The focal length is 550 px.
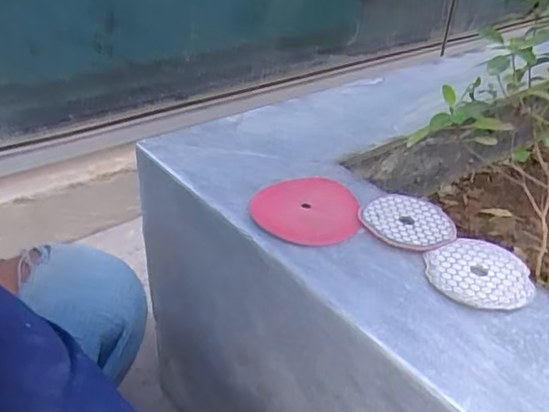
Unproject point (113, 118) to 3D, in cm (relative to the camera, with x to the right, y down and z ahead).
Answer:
(-29.5, -16.1, 102.3)

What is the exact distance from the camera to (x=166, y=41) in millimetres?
1027

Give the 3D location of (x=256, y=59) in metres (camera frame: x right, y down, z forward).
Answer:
(-0.037, -0.307, 1.147)

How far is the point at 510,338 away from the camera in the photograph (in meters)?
0.368

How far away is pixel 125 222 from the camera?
105.3 cm

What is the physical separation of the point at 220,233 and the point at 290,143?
5.98 inches

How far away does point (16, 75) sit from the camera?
940mm

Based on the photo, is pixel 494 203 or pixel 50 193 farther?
pixel 50 193

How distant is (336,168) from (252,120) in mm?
123

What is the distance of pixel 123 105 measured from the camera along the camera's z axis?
1035 mm

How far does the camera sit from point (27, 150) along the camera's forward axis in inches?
37.24

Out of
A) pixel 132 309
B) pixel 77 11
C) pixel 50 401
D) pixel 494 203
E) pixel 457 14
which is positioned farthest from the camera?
pixel 457 14

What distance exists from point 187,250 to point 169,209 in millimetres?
45

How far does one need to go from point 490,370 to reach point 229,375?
303 millimetres

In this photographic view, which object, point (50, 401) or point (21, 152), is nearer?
point (50, 401)

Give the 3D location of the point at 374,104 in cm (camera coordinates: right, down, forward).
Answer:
(12.7, -12.8, 68.6)

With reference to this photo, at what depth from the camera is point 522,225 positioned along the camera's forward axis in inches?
25.15

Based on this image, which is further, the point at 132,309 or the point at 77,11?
the point at 77,11

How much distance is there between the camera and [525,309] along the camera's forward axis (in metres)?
0.390

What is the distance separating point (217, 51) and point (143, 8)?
6.20 inches

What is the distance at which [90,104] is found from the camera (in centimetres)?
99.4

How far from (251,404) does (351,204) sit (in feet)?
0.771

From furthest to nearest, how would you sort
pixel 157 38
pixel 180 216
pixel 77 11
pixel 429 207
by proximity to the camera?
pixel 157 38, pixel 77 11, pixel 180 216, pixel 429 207
